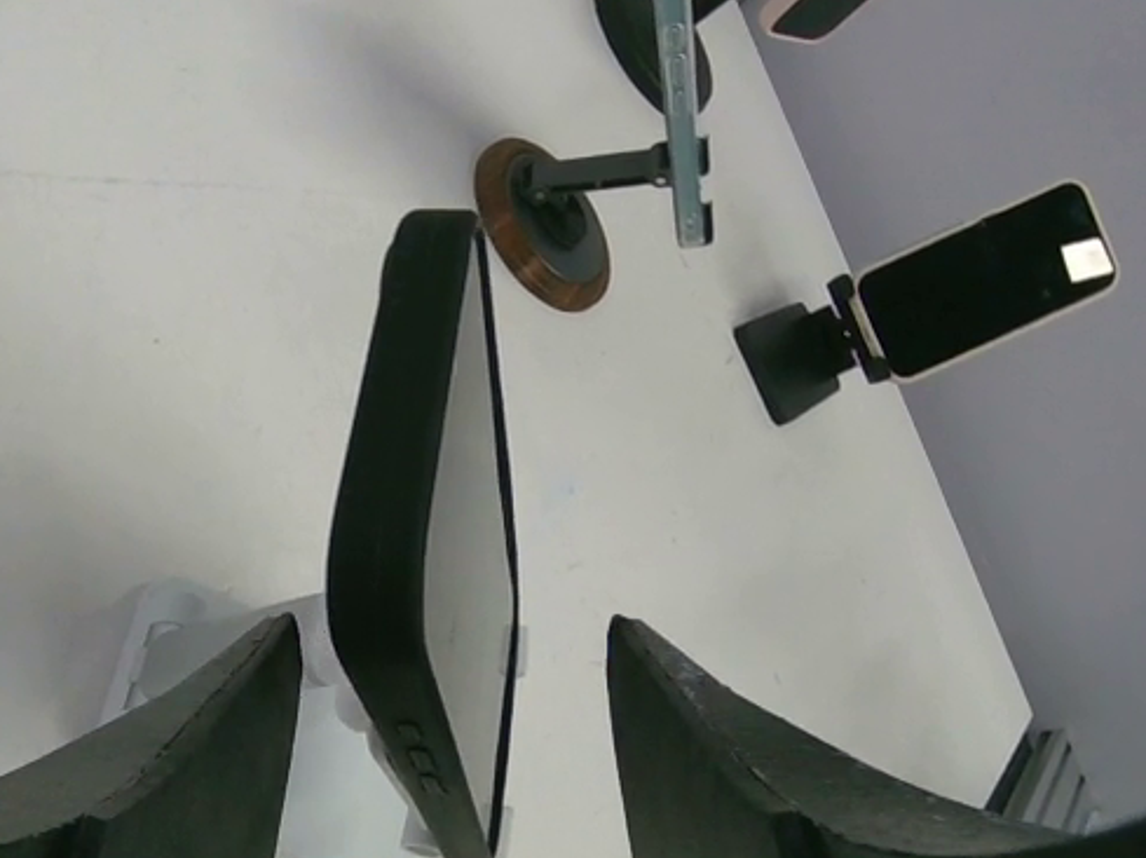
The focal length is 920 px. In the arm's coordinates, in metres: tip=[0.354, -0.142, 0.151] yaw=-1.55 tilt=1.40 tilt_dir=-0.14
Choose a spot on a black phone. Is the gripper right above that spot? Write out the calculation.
Black phone: pixel (423, 495)
Where the gripper would land: (452, 638)
Error right in the image ≈ -0.033 m
Error up in the image ≈ 0.003 m
Image right, in the arm's axes = (cos(yaw), sin(yaw)) = (cos(-1.55), sin(-1.55)) = (0.021, -1.000)
Image up, in the arm's axes = (-sin(yaw), cos(yaw)) = (1.000, 0.021)
Move = error right · image right + error up · image up = -0.033 · (0.021, -1.000) + 0.003 · (1.000, 0.021) = (0.002, 0.033) m
New position = tip + move = (0.354, -0.142) + (0.002, 0.033) = (0.356, -0.109) m
Length of the move = √(0.002² + 0.033²) = 0.033 m
Lined up (within 0.02 m)? 0.033 ≥ 0.02, so no
